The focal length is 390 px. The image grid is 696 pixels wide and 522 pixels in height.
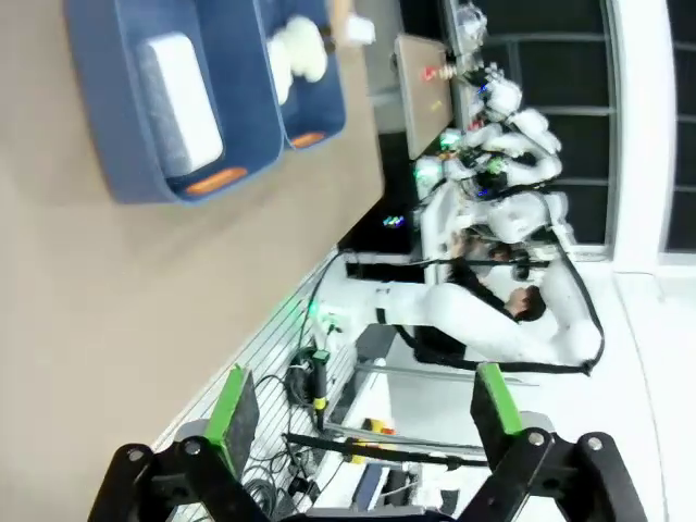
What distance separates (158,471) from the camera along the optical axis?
86mm

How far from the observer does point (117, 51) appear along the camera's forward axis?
0.237 metres

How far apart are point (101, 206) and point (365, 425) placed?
1.156 meters

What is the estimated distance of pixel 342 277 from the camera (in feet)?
3.447

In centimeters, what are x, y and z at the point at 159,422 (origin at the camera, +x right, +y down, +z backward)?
(-21.4, 17.7, -38.9)

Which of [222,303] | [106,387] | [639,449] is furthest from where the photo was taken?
[639,449]

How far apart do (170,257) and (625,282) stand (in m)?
4.241

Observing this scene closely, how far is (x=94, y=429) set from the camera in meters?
0.309

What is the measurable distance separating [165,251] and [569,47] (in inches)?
169.08

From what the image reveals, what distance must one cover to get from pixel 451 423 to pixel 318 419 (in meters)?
1.647

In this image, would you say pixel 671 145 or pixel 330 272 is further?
pixel 671 145

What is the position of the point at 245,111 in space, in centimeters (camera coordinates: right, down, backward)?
(-12.4, -18.9, -44.3)

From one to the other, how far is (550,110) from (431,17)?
1580mm

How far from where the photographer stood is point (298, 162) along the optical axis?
650 millimetres

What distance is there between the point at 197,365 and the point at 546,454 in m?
0.441

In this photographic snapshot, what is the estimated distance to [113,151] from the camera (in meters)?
0.297

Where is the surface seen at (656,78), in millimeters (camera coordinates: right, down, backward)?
(2953, -1800, -2610)

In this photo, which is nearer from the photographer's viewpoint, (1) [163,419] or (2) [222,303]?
(1) [163,419]

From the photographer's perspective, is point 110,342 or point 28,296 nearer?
point 28,296

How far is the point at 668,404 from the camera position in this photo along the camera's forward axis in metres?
2.027

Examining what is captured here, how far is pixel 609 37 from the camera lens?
287.6cm

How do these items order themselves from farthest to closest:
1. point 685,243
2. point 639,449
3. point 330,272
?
point 685,243 → point 639,449 → point 330,272

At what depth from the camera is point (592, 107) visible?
10.873 ft
